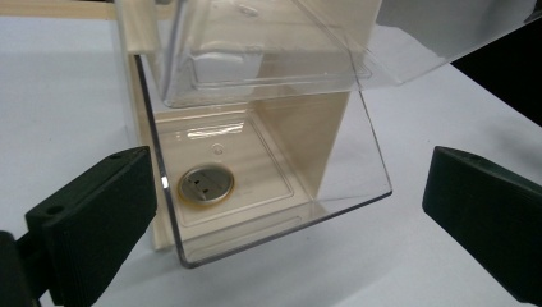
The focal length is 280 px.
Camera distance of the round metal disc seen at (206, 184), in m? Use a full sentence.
The round metal disc seen at (206, 184) sits 0.226 metres from the camera.
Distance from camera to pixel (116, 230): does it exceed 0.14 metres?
nope
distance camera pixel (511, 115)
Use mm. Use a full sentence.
The distance from the camera to pixel (511, 115) is 474 millimetres.
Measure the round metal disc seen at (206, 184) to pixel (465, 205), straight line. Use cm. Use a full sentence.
From the round metal disc seen at (206, 184) to pixel (465, 205) it is 18.3 centimetres.
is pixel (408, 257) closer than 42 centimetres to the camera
yep
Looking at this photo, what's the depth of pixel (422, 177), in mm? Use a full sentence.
Pixel (422, 177) is at a depth of 302 millimetres.
